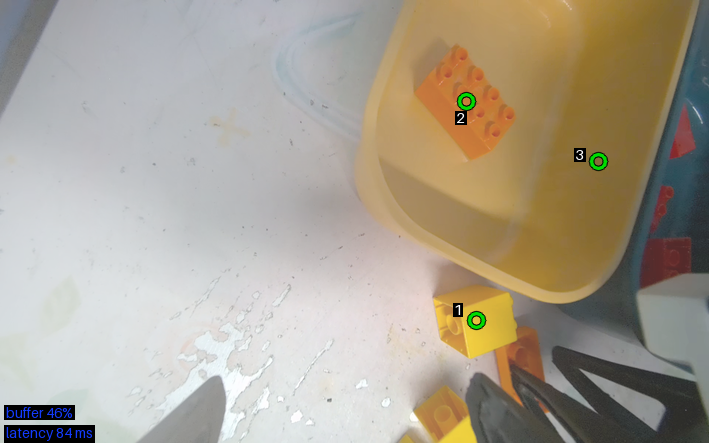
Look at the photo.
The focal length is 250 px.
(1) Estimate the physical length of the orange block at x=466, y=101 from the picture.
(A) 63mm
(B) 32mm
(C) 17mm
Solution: (A) 63mm
